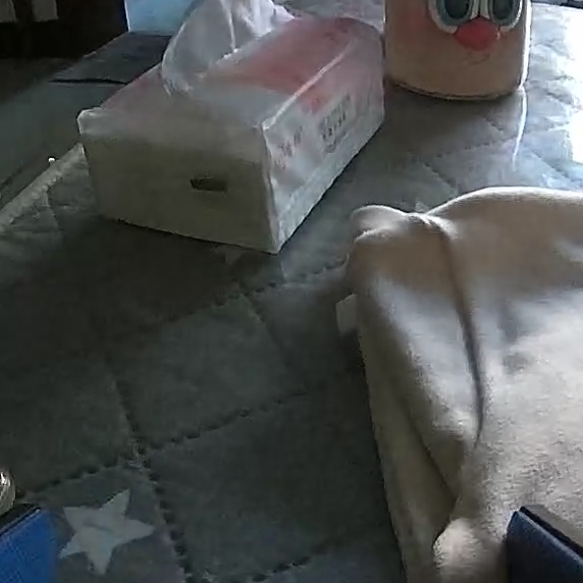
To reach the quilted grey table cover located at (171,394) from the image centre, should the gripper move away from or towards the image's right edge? away from
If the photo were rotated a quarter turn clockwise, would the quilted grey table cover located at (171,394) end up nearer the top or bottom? top
